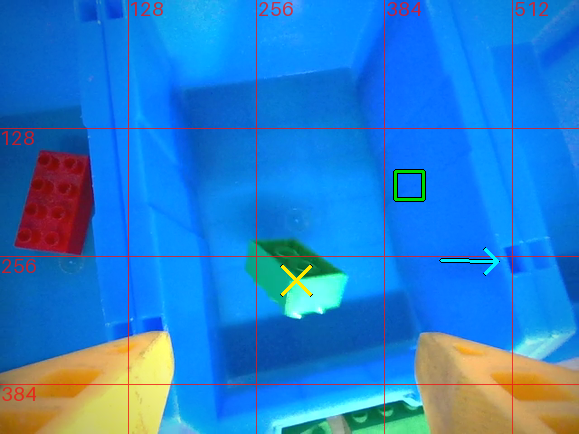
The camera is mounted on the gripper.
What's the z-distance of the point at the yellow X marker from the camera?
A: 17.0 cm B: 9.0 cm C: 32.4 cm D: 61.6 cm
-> A: 17.0 cm
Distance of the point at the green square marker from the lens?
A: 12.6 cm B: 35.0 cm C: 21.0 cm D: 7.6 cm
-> C: 21.0 cm
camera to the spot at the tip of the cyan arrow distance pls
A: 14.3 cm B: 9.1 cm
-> A: 14.3 cm
